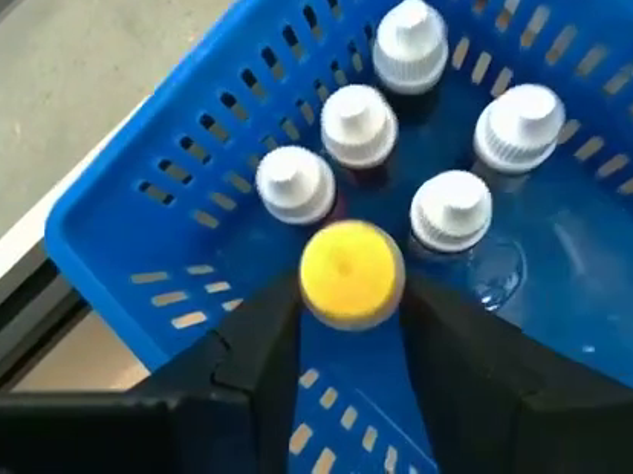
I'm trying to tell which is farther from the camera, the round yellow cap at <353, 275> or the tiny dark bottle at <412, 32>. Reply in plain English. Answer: The tiny dark bottle is further away.
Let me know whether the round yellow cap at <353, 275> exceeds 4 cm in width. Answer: No.
